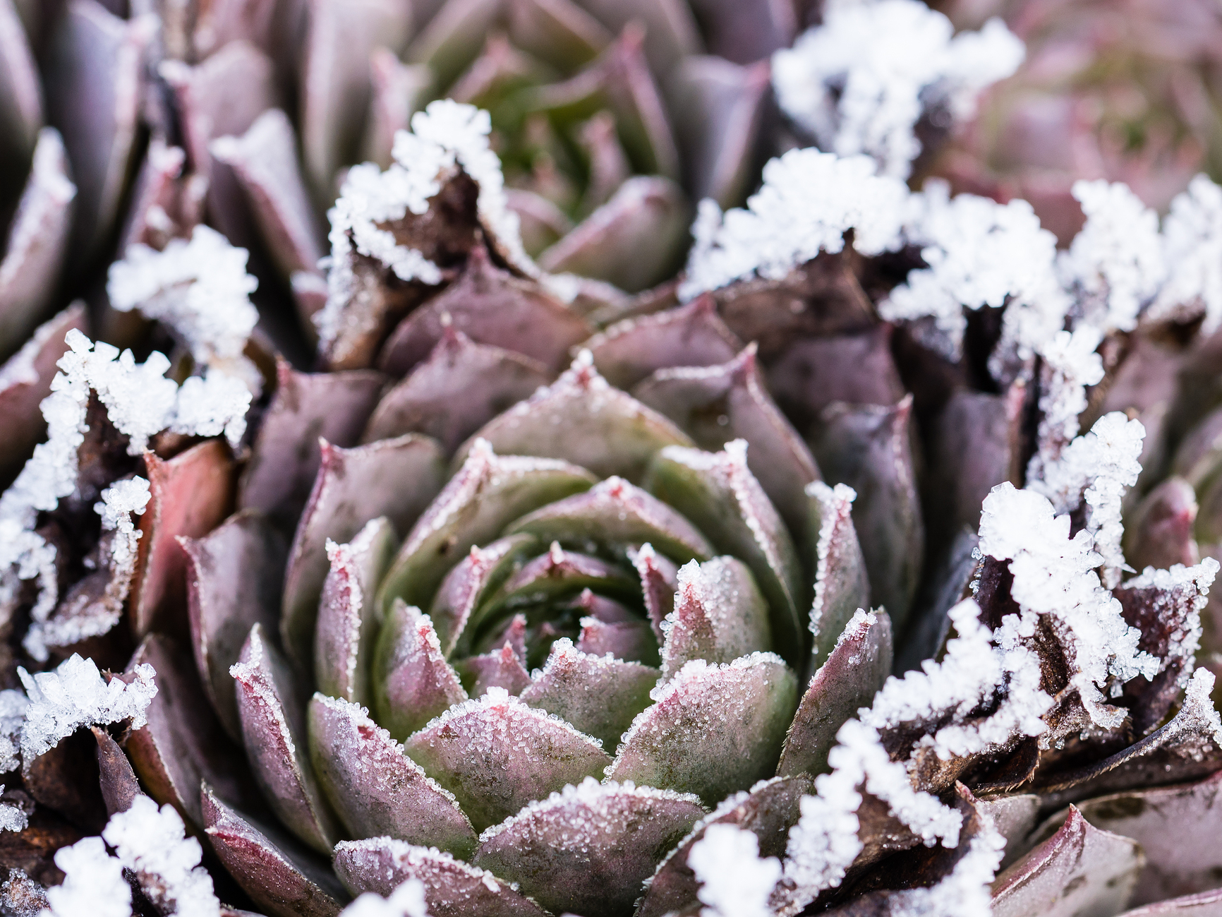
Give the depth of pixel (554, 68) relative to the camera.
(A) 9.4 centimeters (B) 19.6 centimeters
B
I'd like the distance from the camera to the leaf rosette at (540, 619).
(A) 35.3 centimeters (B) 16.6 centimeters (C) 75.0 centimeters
B
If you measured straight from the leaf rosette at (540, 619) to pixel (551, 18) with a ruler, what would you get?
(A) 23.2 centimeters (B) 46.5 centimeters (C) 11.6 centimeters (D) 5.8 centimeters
D
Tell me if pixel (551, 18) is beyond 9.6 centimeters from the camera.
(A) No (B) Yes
B
